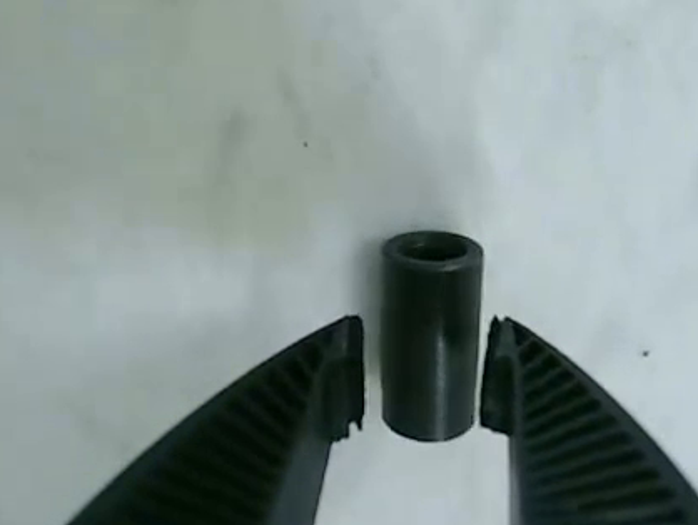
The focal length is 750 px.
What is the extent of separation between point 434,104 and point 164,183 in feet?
0.171

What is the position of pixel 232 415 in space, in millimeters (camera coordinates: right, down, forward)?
(-16, 21, 106)

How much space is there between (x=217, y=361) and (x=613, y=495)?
9.1 centimetres

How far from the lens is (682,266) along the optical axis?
0.482ft

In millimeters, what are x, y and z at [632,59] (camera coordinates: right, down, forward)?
(51, -37, 132)

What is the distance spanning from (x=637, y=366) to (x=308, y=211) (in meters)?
0.076

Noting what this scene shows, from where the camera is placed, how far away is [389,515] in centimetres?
16.9

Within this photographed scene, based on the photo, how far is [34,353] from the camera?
6.20 inches

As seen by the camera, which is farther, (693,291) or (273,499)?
(693,291)

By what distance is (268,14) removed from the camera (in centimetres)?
13.1

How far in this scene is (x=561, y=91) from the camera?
0.134m

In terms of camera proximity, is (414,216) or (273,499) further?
(414,216)

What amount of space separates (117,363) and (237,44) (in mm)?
69

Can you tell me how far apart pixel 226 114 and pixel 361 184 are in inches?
1.09

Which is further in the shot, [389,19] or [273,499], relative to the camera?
[389,19]

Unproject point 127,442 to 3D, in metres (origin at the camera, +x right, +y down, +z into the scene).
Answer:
(-0.046, 0.038, 0.166)

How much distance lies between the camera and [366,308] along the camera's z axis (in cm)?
15.1

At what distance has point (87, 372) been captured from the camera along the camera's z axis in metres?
0.159

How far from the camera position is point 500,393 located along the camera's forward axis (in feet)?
0.375

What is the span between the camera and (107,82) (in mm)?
137

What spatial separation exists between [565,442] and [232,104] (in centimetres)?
8.2
